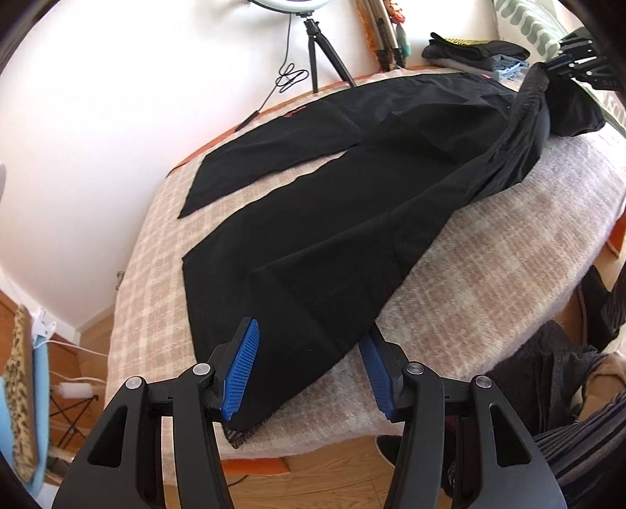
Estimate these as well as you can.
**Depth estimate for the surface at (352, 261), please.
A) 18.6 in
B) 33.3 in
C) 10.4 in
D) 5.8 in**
D)

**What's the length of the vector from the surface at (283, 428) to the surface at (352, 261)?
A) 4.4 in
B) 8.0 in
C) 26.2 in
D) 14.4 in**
A)

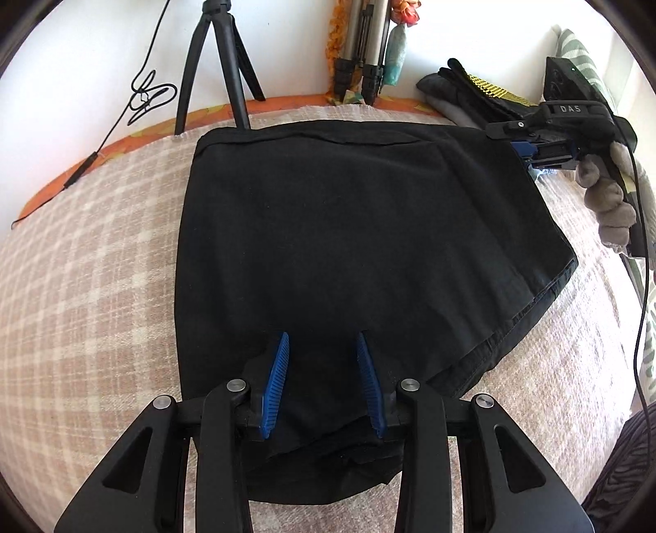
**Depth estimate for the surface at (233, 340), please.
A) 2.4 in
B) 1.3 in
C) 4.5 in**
C)

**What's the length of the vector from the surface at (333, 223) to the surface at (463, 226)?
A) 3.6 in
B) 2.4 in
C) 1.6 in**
A)

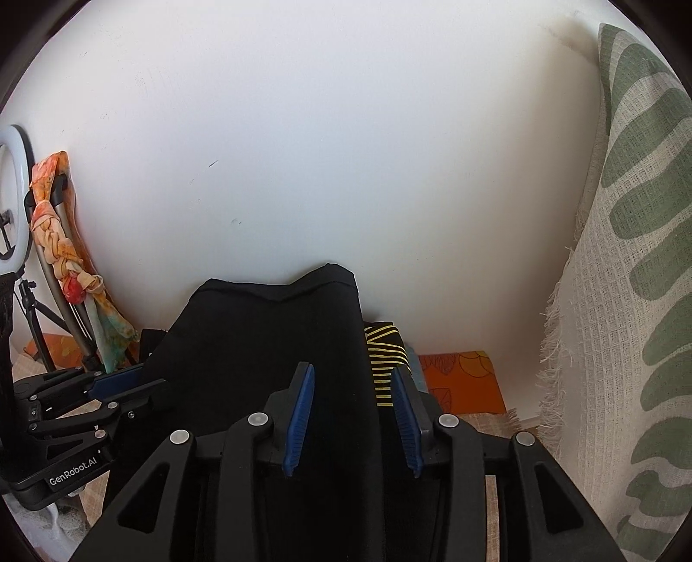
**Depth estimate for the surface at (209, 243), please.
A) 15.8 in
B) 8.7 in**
B)

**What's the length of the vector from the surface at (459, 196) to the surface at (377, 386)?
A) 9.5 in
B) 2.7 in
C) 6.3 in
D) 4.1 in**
C)

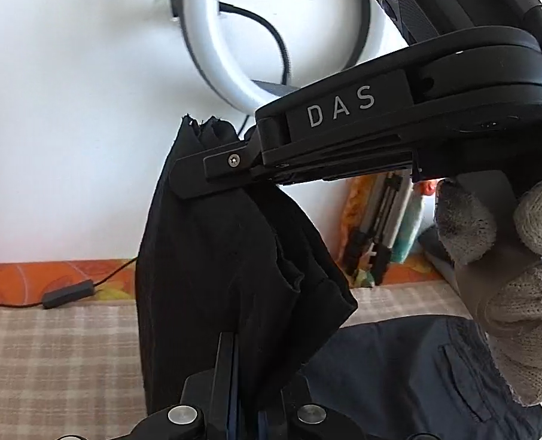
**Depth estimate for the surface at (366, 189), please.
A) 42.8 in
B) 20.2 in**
B)

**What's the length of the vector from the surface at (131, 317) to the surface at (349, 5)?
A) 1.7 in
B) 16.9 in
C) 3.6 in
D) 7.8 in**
B)

